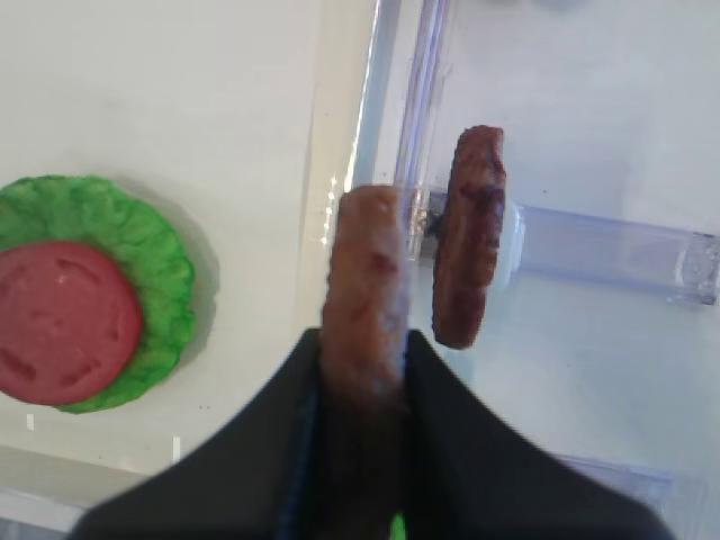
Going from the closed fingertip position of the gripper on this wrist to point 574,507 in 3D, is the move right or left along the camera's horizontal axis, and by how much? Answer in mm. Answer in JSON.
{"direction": "right", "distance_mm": 22}

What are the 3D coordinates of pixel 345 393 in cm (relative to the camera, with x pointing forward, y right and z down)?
(9.5, -0.3, 2.4)

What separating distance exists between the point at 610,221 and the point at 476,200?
121mm

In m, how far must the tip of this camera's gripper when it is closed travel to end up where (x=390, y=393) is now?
0.027

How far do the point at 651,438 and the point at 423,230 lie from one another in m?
0.159

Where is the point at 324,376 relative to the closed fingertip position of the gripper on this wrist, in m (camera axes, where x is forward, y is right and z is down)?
(-0.026, -0.006, -0.004)

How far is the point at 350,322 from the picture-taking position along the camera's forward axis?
0.319 feet

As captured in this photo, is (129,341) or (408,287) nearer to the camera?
(408,287)

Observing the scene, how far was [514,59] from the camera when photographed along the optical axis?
0.262m

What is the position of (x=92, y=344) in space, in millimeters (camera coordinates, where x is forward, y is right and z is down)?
(265, -129, 44)

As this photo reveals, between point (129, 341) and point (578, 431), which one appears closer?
point (129, 341)

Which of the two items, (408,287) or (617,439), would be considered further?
(617,439)

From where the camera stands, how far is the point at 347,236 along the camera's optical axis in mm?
105

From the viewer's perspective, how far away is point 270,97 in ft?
0.888

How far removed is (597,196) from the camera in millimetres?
268

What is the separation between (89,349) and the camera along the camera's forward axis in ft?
0.870

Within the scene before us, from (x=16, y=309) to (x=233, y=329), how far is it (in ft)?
0.332

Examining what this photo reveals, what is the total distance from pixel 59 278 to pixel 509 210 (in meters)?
0.218

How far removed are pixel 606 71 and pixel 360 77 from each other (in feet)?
0.380

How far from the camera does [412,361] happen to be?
101mm

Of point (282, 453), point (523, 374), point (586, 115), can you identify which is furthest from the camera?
point (523, 374)

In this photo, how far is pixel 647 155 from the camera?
264 millimetres

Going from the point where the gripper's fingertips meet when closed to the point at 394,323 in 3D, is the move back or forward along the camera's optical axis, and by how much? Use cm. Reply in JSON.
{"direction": "back", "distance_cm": 2.4}

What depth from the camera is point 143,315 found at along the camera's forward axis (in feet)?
0.882

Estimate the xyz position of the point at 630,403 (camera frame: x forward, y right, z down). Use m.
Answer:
(0.282, 0.136, 0.077)

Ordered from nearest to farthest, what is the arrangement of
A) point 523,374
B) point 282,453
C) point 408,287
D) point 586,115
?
1. point 282,453
2. point 408,287
3. point 586,115
4. point 523,374

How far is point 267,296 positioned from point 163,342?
55 mm
